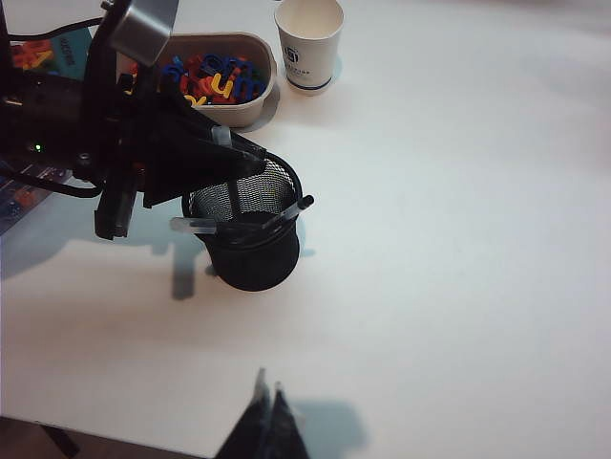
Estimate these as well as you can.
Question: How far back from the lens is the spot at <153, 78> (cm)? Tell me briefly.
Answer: Looks like 28.2 centimetres.

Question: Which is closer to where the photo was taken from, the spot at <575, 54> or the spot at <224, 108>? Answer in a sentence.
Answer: The spot at <224, 108> is closer to the camera.

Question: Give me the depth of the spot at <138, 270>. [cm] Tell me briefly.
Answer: Around 40.4 centimetres.

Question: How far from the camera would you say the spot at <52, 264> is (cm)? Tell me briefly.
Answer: Depth: 40.6 centimetres.

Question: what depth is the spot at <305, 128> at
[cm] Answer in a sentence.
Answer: It's about 48.6 centimetres away.

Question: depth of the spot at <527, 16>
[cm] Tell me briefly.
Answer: 58.0 centimetres, roughly.

